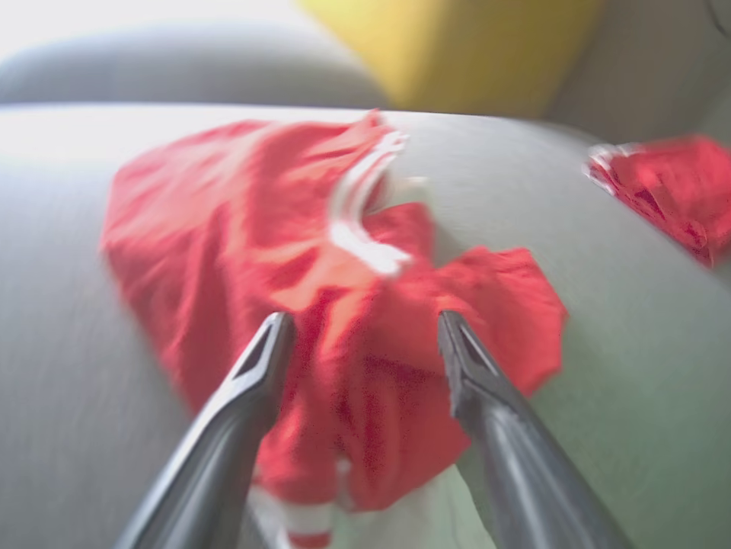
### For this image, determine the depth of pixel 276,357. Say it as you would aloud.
nine centimetres

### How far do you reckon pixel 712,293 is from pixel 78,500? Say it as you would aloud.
forty-six centimetres

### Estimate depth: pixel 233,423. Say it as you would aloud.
seven centimetres

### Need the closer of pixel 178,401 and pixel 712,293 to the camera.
pixel 178,401

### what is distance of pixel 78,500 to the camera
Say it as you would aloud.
twelve centimetres

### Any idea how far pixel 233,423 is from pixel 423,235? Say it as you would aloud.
fifteen centimetres

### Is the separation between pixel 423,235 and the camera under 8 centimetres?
no

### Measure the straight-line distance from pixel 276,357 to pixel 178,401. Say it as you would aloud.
nine centimetres

